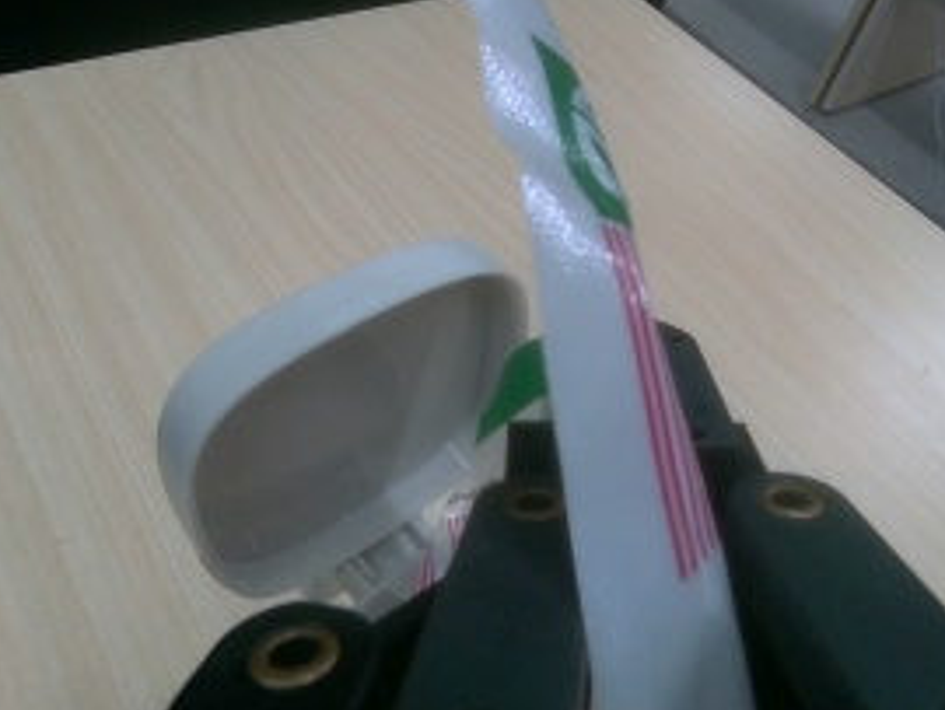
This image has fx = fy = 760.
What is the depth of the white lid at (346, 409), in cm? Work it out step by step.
Physical span ≈ 7.0 cm
Edges: (179, 513), (519, 304)
Span in the image = √((519 − 179)² + (513 − 304)²) = 399 px
Distance from the camera = focal length × physical span ÷ span in the image = 760 × 7.0 ÷ 399 = 13.3 cm
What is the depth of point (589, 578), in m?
0.064
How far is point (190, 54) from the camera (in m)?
0.444
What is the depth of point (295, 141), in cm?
41.4
